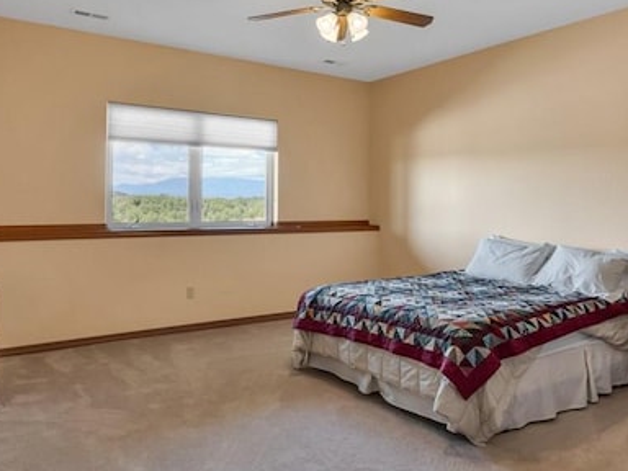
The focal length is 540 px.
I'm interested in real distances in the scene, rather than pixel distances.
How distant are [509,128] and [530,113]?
0.25 meters

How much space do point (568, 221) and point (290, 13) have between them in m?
2.90

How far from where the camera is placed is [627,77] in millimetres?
4063

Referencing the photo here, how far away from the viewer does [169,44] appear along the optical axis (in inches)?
199

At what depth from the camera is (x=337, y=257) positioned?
6.32 metres

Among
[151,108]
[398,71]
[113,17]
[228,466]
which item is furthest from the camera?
[398,71]

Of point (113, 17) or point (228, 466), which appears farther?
point (113, 17)

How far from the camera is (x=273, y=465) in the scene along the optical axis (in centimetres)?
266

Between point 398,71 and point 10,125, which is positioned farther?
point 398,71

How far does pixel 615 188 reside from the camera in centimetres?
420

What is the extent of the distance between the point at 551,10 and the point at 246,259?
11.8ft

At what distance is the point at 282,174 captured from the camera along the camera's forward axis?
5947 mm

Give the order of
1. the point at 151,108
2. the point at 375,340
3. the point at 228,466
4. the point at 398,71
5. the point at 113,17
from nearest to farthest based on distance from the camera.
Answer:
the point at 228,466, the point at 375,340, the point at 113,17, the point at 151,108, the point at 398,71

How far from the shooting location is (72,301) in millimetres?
4715

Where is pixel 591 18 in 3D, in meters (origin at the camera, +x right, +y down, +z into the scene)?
(2.25, -1.76, 4.23)

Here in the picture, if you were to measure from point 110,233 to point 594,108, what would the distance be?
4.26 meters

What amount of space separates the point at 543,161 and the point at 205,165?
3.22 metres

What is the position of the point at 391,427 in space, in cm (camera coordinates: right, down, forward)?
(43, 106, 309)

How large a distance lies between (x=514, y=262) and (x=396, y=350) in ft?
5.95

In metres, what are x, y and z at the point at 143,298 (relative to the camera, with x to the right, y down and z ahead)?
(-1.58, 0.57, 5.05)

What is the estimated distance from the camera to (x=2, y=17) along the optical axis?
4308 millimetres

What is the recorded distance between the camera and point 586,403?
3422 mm

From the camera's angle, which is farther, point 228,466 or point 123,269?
point 123,269
